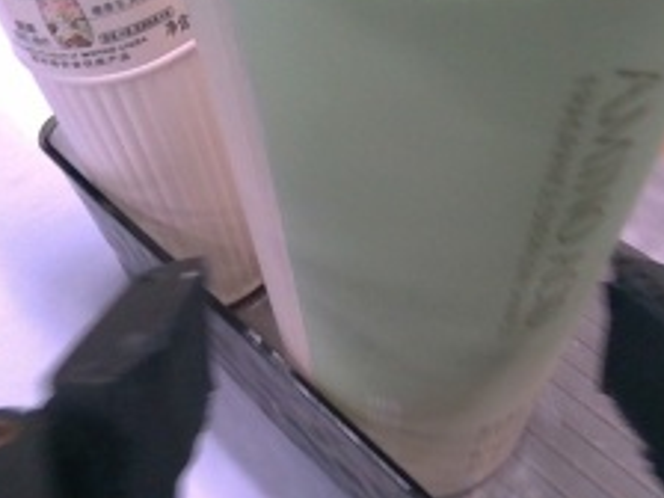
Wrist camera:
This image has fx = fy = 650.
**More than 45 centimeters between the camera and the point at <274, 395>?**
Nope

